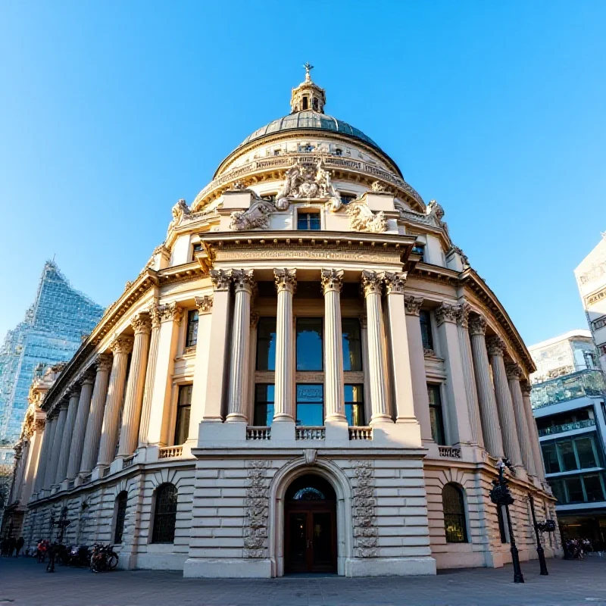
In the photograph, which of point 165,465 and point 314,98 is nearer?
point 165,465

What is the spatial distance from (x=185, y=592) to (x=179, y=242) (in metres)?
24.9

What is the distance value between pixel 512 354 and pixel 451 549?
857 inches

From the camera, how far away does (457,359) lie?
31.1 meters

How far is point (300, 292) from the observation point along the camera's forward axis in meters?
29.6

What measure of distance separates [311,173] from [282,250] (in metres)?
7.53

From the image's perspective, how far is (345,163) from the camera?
40.7 meters

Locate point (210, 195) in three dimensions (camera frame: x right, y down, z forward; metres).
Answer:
(-7.68, -8.95, 42.00)

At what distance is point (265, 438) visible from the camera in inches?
917

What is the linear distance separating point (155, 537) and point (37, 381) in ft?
193

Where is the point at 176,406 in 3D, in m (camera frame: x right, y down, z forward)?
(-7.49, 6.10, 29.69)

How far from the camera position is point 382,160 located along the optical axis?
48500 millimetres

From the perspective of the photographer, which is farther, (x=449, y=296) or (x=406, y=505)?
(x=449, y=296)

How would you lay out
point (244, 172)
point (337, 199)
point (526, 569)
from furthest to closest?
point (244, 172)
point (337, 199)
point (526, 569)

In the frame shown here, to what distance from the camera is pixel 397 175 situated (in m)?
47.8

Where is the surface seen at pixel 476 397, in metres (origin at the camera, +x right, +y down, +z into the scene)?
(10.73, 5.82, 31.06)

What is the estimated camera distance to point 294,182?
31656 millimetres

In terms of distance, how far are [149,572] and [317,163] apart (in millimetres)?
26855

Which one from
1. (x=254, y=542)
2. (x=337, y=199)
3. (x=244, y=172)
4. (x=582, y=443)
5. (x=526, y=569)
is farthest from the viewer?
(x=582, y=443)

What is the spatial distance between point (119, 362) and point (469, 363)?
24.1m

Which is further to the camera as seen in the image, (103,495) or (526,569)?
(103,495)

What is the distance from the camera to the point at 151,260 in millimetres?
37000

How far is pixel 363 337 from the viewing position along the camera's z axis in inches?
1147
